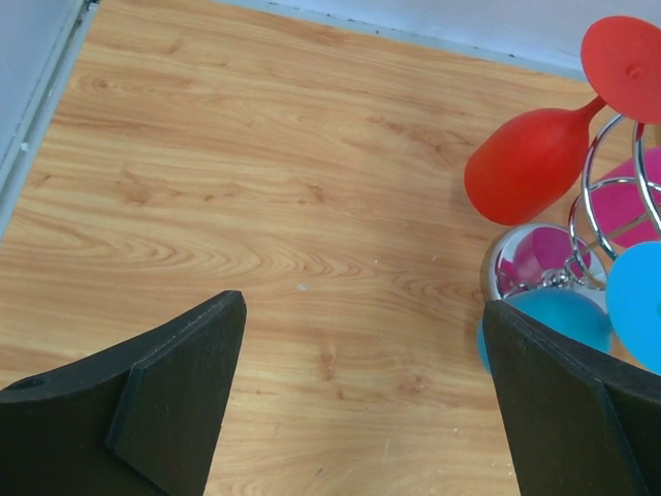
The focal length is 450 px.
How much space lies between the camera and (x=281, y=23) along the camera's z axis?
1.855ft

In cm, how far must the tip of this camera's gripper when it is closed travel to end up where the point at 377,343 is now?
30.1

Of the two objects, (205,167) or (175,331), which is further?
(205,167)

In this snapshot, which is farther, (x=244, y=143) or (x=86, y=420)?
(x=244, y=143)

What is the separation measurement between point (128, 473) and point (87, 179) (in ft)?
1.485

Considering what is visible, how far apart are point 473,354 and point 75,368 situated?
0.413m

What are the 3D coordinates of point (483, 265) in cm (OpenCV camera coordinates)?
(16.8, 1.9, 47.6)

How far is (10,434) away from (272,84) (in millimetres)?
522

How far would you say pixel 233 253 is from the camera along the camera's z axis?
457 millimetres

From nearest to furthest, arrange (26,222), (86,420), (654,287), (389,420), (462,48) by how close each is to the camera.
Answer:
(86,420) < (654,287) < (389,420) < (26,222) < (462,48)

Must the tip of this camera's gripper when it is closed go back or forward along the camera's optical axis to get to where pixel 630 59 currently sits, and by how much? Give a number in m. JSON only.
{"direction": "forward", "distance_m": 0.102}

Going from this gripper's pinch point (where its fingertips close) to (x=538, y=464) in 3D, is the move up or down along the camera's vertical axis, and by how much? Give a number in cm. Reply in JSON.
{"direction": "down", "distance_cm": 3.0}

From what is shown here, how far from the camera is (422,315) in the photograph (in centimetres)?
45.2

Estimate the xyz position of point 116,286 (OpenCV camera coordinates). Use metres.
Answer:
(-0.201, 0.037, 0.435)

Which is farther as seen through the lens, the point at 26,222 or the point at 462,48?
the point at 462,48

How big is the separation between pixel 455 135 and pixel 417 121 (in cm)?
5.0

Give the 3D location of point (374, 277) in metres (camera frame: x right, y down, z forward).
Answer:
(0.046, 0.031, 0.462)

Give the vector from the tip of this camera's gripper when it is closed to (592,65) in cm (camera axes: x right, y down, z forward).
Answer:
(13.9, -12.5, 9.5)

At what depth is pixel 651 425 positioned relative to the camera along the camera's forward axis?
0.060m

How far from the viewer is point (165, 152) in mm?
488

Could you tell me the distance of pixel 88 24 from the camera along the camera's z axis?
536 mm

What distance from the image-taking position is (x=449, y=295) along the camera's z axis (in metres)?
0.463

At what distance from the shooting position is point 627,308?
0.219 metres

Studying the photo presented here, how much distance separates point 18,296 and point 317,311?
0.273 metres

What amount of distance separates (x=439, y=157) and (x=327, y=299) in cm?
21.7

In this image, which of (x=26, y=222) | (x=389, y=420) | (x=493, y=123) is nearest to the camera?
(x=389, y=420)

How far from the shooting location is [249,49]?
0.546 meters
